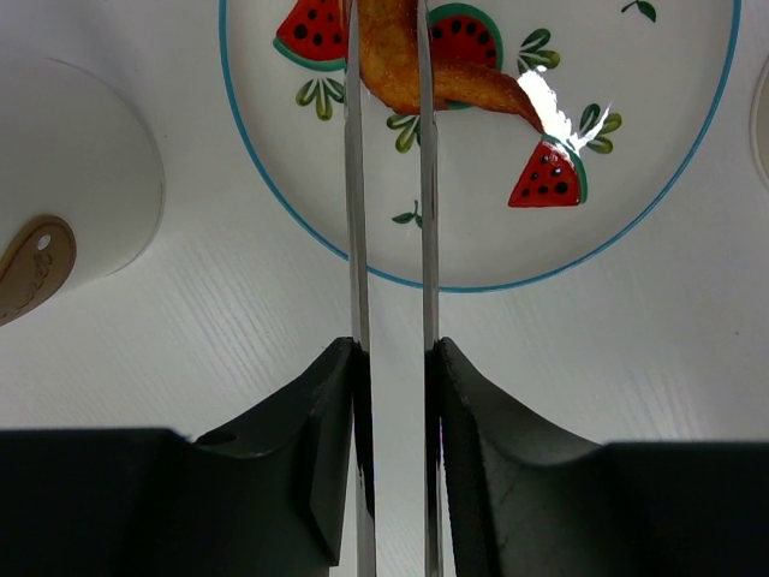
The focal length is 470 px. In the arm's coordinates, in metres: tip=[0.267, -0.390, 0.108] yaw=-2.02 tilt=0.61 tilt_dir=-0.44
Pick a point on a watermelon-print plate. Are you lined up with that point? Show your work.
Watermelon-print plate: at (624, 226)
Where the gripper would land if it went straight down: (397, 287)
Error right in the picture ≈ 0.104 m
Error up in the picture ≈ 0.029 m
Picture right, in the arm's axes = (cos(yaw), sin(yaw)) = (cos(-2.02), sin(-2.02)) = (-0.434, -0.901)
Picture up, in the arm's axes = (-sin(yaw), cos(yaw)) = (0.901, -0.434)
Move = error right × picture right + error up × picture up = 0.104 × (-0.434, -0.901) + 0.029 × (0.901, -0.434) = (-0.019, -0.106) m
Goal = tip + move = (0.267, -0.390) + (-0.019, -0.106) = (0.248, -0.496) m
Distance to move = √((-0.019)² + (-0.106)²) = 0.108 m
Lined up (within 0.02 m)? 0.108 ≥ 0.02, so no
